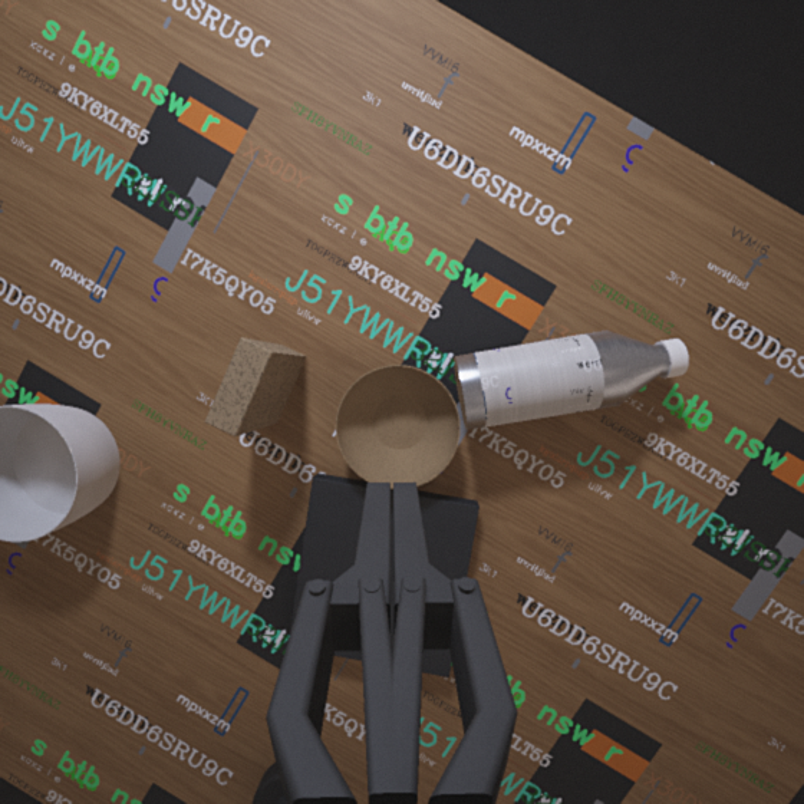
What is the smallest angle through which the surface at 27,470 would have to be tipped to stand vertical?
90°.
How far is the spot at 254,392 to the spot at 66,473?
9.9 inches.
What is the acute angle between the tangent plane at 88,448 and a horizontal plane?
88°.
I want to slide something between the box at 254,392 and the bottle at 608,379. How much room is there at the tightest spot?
5.2 inches.
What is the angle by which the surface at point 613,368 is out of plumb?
87°.
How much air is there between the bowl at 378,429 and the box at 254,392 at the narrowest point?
2.0 inches.
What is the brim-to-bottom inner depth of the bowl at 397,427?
1.4 inches.
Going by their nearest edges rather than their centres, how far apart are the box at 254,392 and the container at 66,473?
5.2 inches.
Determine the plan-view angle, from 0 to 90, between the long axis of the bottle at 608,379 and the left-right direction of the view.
10°.
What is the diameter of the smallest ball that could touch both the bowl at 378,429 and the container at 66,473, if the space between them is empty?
8.4 inches.
